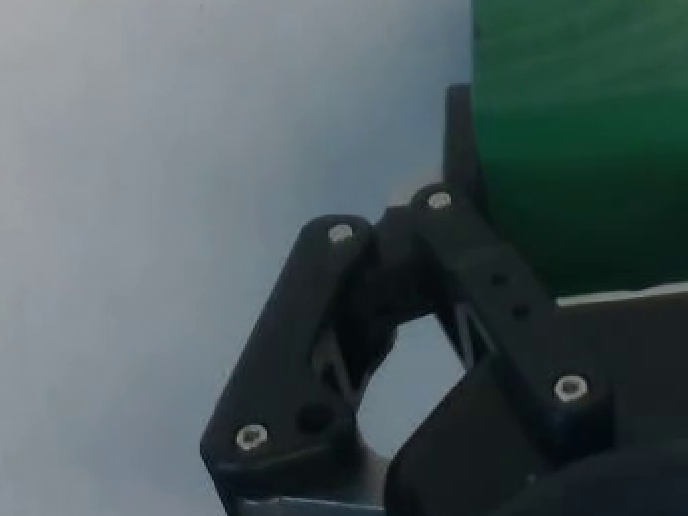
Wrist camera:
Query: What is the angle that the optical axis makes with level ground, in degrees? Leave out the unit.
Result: 48
